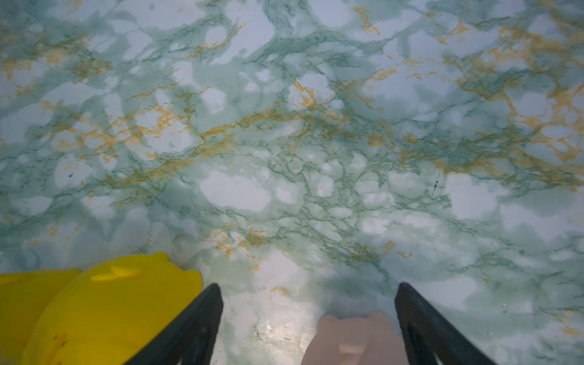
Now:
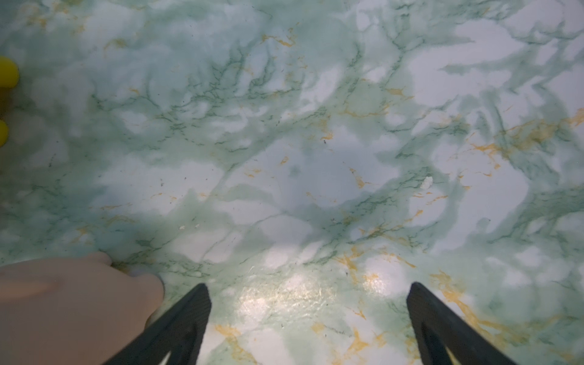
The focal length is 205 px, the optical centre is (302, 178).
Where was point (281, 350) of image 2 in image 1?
out of view
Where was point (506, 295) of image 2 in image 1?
out of view
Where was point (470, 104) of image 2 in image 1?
out of view
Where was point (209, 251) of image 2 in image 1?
out of view
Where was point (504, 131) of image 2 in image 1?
out of view
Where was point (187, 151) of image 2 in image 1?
out of view
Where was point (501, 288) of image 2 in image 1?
out of view
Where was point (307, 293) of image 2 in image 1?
out of view
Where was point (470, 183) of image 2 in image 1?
out of view
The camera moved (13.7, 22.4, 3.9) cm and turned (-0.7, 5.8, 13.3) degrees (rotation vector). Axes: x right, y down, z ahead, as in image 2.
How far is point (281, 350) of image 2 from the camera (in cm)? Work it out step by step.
Match in image 1: out of view, so can't triangulate
Depth: about 15.7 cm
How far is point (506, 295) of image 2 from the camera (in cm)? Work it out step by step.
Match in image 1: out of view, so can't triangulate
Depth: about 15.2 cm
